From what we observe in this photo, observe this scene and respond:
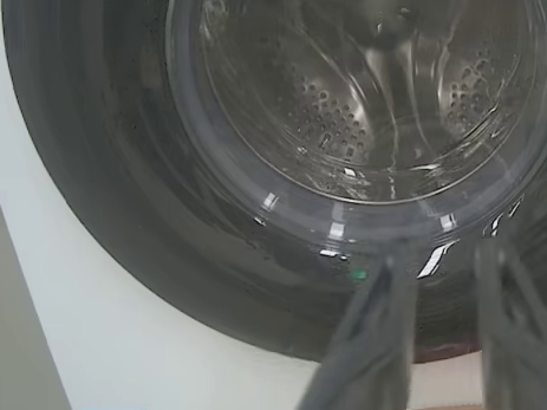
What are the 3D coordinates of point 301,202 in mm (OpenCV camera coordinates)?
(26, -2, 517)

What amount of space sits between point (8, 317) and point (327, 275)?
1.920 ft

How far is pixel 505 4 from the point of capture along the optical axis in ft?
1.336

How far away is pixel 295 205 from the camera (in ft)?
1.700

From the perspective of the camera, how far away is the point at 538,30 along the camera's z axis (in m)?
0.404

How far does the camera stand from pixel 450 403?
553 mm

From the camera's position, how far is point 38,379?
809mm

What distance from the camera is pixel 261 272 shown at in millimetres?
510

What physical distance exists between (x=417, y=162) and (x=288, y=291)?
158 mm

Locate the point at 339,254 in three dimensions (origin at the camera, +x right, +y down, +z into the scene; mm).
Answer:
(58, 44, 515)

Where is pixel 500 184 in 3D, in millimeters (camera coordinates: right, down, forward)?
(193, -18, 468)

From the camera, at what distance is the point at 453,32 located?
17.13 inches

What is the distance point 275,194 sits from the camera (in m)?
0.518

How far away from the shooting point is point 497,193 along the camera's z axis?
0.470 metres
